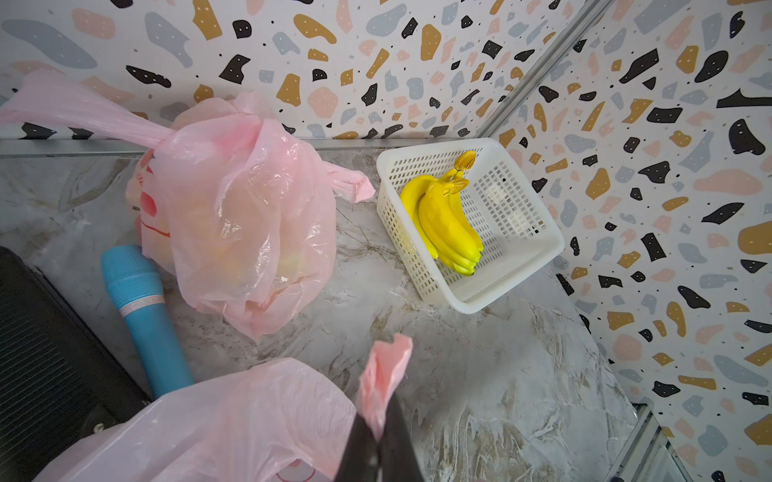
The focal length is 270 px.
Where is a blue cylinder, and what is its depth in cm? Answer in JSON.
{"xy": [132, 280], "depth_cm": 27.8}
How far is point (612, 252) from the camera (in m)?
0.602
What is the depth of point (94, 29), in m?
0.272
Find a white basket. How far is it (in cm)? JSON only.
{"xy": [505, 209], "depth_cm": 59.5}
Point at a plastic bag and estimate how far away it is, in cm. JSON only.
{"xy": [237, 201], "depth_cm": 23.6}
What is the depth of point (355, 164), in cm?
53.0
